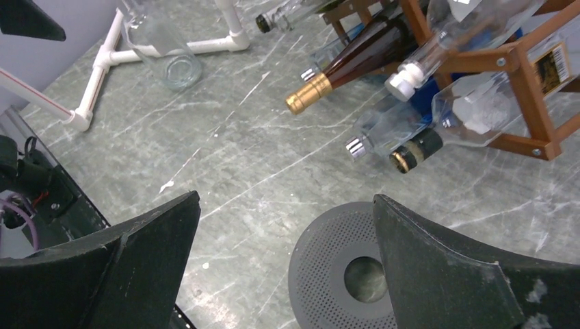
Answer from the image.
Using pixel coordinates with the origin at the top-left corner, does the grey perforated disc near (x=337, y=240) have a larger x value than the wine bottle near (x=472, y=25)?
No.

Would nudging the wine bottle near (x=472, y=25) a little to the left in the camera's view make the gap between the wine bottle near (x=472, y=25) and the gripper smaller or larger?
Smaller.

